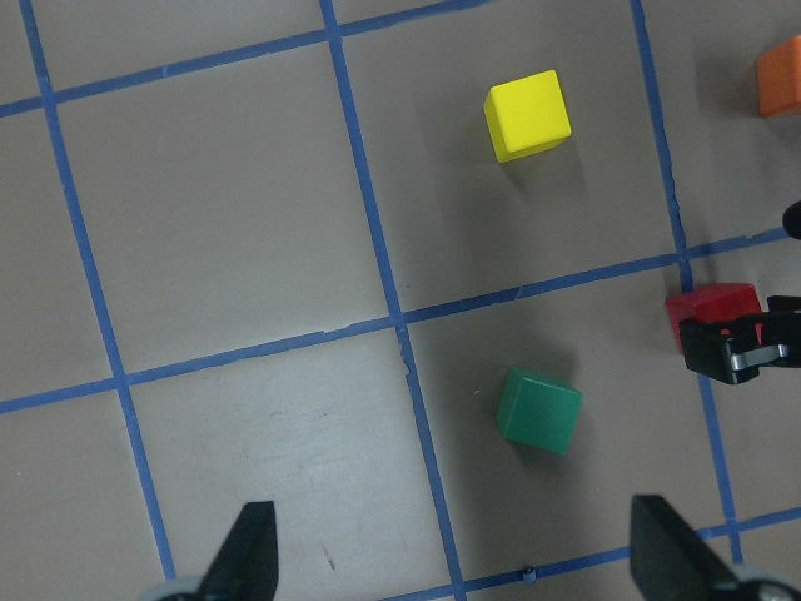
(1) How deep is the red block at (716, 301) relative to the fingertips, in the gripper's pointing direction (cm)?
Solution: About 28 centimetres.
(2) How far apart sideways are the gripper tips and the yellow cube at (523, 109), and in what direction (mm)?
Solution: 75 millimetres right.
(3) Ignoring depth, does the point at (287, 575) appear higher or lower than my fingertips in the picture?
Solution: Lower.
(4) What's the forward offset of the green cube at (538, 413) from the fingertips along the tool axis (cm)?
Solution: About 27 centimetres.
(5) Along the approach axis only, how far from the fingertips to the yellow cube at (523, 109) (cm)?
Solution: About 28 centimetres.
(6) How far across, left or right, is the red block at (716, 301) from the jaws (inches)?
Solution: 9 inches right.
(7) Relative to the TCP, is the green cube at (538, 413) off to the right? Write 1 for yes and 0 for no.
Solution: 1
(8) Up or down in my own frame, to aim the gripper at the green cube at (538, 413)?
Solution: Down.
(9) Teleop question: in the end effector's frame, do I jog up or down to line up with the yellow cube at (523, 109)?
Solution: Up.
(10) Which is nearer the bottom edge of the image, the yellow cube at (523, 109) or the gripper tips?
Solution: The gripper tips.
